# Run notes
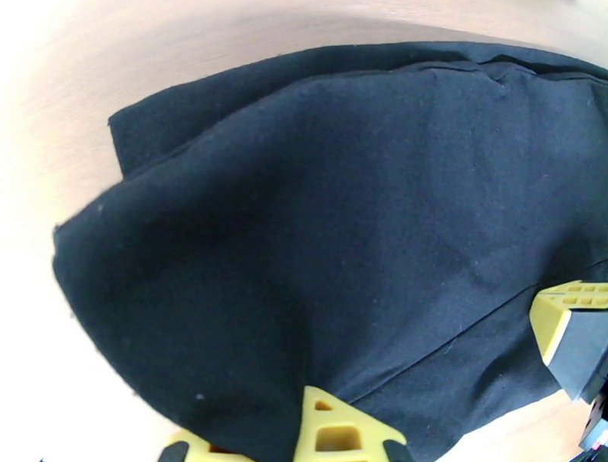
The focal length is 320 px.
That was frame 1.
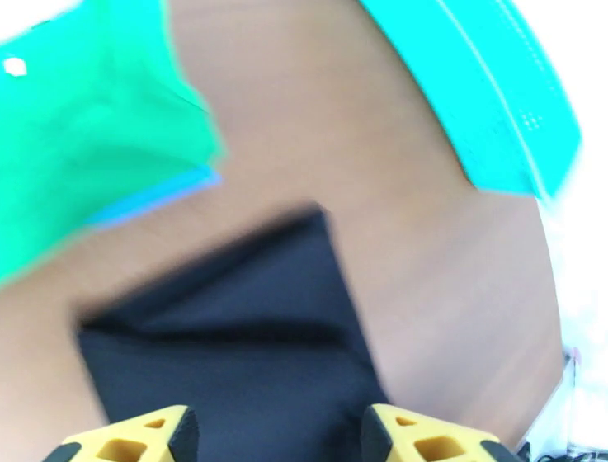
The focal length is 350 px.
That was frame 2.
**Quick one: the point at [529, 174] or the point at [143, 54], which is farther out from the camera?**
the point at [529, 174]

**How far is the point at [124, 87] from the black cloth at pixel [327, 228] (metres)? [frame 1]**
roughly 0.132 m

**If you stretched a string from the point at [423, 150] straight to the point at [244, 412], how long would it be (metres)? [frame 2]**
roughly 0.287 m

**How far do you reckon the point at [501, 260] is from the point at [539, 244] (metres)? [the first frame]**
roughly 0.031 m

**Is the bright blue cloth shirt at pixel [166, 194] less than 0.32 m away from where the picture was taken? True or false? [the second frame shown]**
true

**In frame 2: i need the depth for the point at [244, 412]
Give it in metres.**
roughly 0.219 m

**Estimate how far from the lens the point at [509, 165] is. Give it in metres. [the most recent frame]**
roughly 0.280 m

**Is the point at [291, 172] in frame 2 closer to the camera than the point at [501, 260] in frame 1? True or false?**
false

